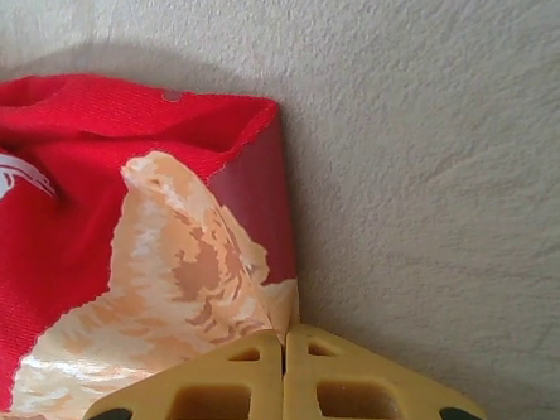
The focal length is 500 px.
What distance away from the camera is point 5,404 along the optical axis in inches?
4.33

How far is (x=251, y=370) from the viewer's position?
7.7 centimetres

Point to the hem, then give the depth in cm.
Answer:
(249, 112), 8.4 cm

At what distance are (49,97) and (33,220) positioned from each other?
0.090 feet

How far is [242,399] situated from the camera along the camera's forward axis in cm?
7.4

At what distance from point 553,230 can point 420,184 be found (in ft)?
0.059

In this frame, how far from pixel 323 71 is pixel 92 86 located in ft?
0.167

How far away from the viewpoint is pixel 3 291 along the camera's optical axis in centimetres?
10.1

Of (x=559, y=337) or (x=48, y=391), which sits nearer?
(x=559, y=337)

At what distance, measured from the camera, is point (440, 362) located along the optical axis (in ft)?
0.272

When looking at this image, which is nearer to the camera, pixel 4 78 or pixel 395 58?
pixel 395 58

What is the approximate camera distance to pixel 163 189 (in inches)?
3.53

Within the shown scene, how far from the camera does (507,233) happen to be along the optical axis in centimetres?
6.7

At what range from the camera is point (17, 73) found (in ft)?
0.457

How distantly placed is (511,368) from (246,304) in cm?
4.3

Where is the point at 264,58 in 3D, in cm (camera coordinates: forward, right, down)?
(8.1, -0.3, -2.5)

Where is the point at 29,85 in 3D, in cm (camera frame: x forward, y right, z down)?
(12.5, -6.4, -3.2)

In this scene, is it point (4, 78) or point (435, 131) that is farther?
point (4, 78)
